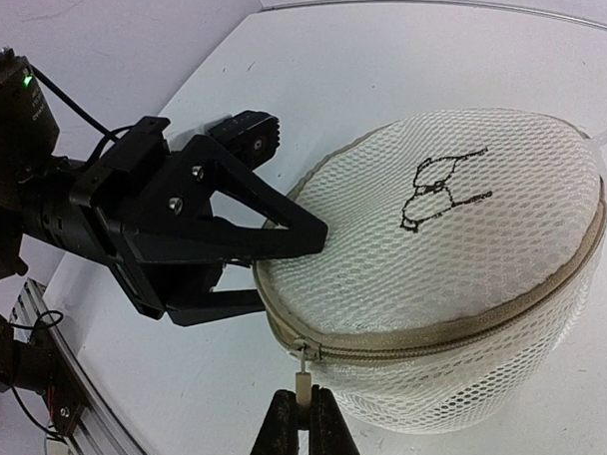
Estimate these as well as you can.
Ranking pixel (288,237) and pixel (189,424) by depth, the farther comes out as pixel (189,424).
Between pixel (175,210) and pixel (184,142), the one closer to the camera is pixel (175,210).
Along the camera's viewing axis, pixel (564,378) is 17.8 centimeters out.
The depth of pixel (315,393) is 8.7 centimeters.
